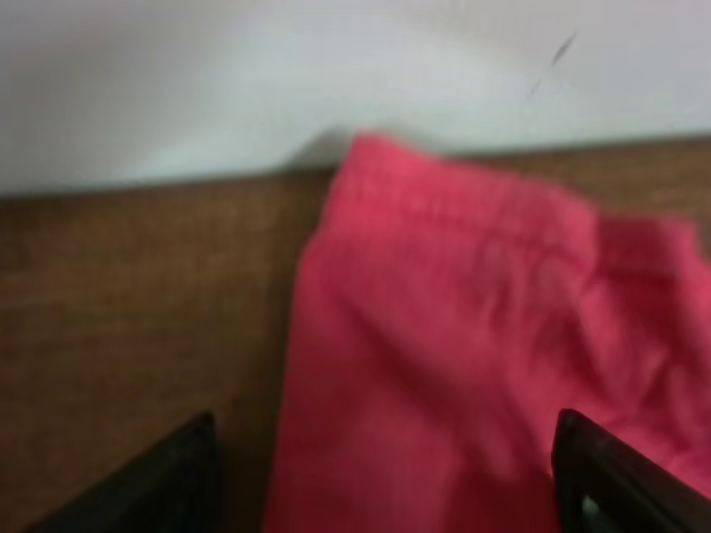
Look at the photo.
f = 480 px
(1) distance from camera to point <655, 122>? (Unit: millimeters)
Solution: 130 millimetres
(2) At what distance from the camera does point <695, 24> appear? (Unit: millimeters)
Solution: 101 millimetres
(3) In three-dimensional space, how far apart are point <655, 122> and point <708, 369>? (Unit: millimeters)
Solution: 72 millimetres
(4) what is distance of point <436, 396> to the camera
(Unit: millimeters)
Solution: 104 millimetres
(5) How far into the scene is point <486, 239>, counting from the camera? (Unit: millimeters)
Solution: 116 millimetres
